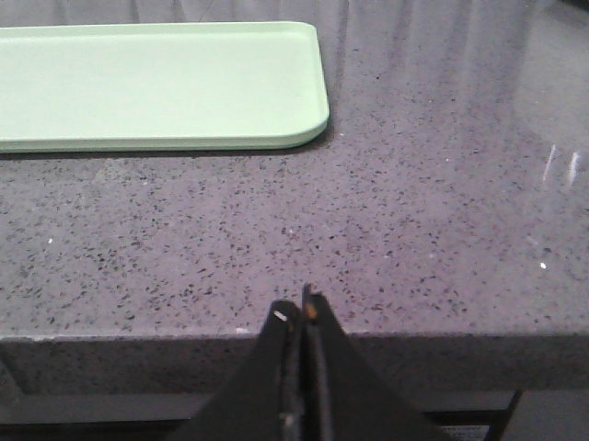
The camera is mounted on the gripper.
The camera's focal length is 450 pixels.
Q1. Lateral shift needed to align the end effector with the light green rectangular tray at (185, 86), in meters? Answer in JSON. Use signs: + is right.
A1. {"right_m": -0.090}

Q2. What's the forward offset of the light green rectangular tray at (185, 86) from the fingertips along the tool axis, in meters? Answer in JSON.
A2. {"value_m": 0.276}

